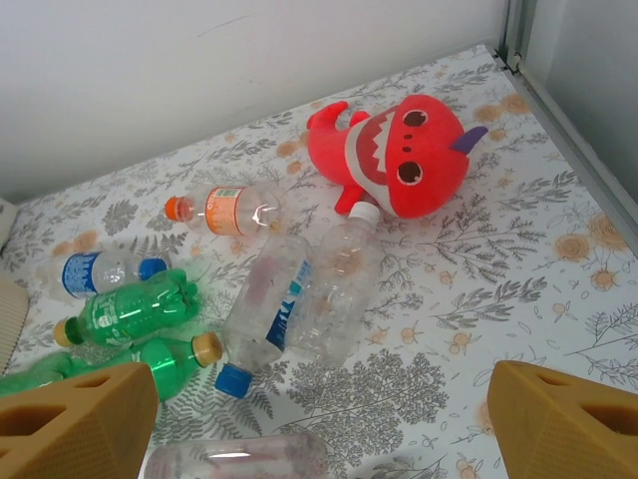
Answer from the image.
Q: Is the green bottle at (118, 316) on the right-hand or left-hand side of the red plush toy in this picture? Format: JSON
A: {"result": "left"}
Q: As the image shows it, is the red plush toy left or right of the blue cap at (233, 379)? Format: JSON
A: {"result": "right"}
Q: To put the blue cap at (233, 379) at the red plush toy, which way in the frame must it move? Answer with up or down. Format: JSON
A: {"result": "up"}
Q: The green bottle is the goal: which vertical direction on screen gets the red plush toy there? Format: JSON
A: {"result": "down"}
